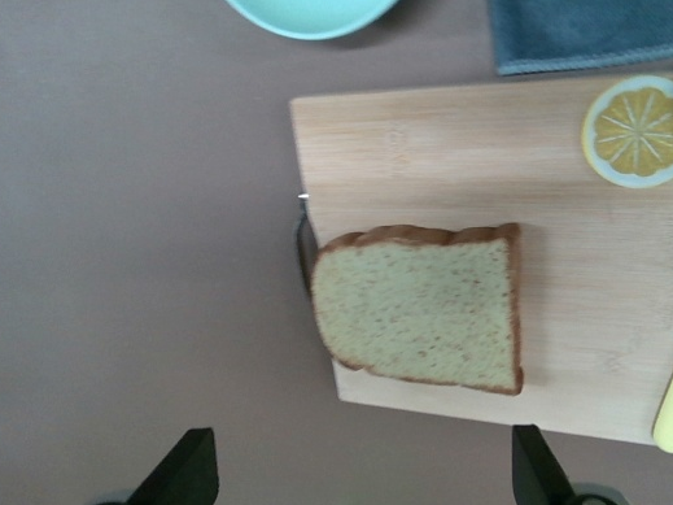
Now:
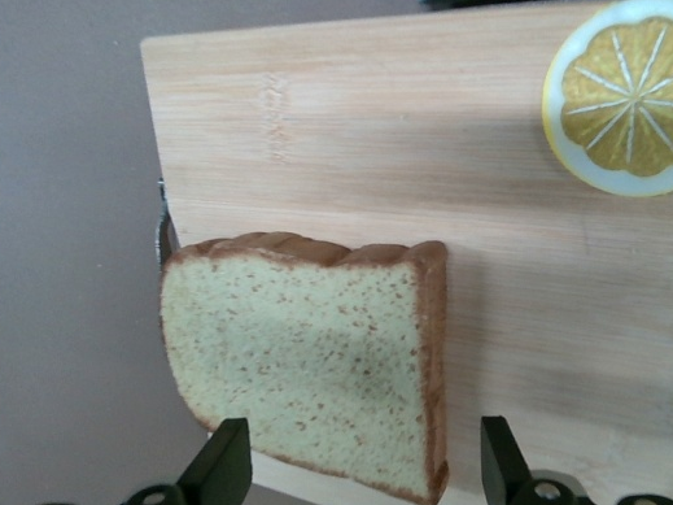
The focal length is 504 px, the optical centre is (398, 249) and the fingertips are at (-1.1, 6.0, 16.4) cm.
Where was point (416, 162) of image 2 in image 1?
[499, 174]
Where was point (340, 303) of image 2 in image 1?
[454, 268]
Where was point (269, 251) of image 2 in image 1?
[401, 238]
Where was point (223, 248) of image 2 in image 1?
[366, 239]
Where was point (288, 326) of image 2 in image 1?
[415, 287]
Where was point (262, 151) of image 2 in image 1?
[387, 171]
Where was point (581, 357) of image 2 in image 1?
[608, 287]
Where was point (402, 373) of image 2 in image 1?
[497, 308]
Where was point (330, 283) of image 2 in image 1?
[446, 256]
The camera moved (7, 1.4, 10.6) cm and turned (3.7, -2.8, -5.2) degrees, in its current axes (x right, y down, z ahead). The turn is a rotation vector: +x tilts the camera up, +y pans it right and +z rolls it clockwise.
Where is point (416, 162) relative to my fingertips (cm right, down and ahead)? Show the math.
Same point in image 1: (499, 174)
Lens distortion: small
Without the rotation = (499, 174) rotated by (-3.7, 2.8, 5.2) degrees = (529, 217)
Parallax in x = 529 − 416 = 113 px
Pixels from centre = 529 − 398 = 131 px
Depth = (focal length × move right − pixels from centre × move ahead) / parallax = (504 × 7 − 131 × 10.6) / 113 = (3528 − 1388.6) / 113 = 2139.4 / 113 = 18.9 cm
Right of the camera = (x − centre x) × depth / focal length = (416 − 398) × 18.9 / 504 = 0.7 cm
Down from the camera = (y − centre y) × depth / focal length = (162 − 249) × 18.9 / 504 = -3.3 cm
From the fingertips = (right, down, depth) − fingertips = (0.7, -3.3, 18.9) − (-1.1, 6.0, 16.4) = (1.8, -9.3, 2.5) cm
Would the fingertips close on that exact spot? no
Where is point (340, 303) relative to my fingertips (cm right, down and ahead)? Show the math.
Same point in image 1: (454, 268)
Lens distortion: small
Without the rotation = (454, 268) rotated by (-3.7, 2.8, 5.2) degrees = (476, 307)
Parallax in x = 476 − 340 = 136 px
Pixels from centre = 476 − 398 = 78 px
Depth = (focal length × move right − pixels from centre × move ahead) / parallax = (504 × 7 − 78 × 10.6) / 136 = (3528 − 826.8) / 136 = 2701.2 / 136 = 19.9 cm
Right of the camera = (x − centre x) × depth / focal length = (340 − 398) × 19.9 / 504 = -2.3 cm
Down from the camera = (y − centre y) × depth / focal length = (303 − 249) × 19.9 / 504 = 2.1 cm
From the fingertips = (right, down, depth) − fingertips = (-2.3, 2.1, 19.9) − (-1.1, 6.0, 16.4) = (-1.2, -3.9, 3.5) cm
Would the fingertips close on that exact spot? no
